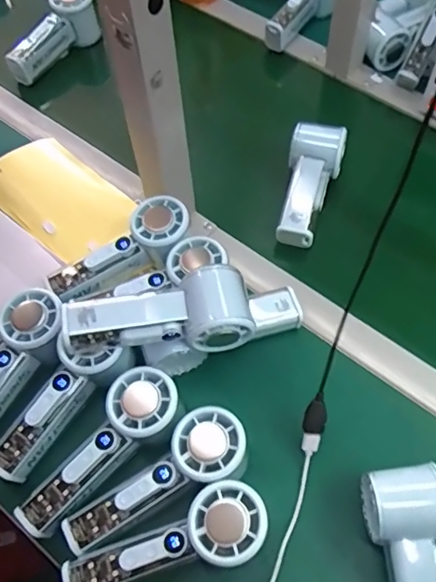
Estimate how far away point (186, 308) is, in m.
0.40
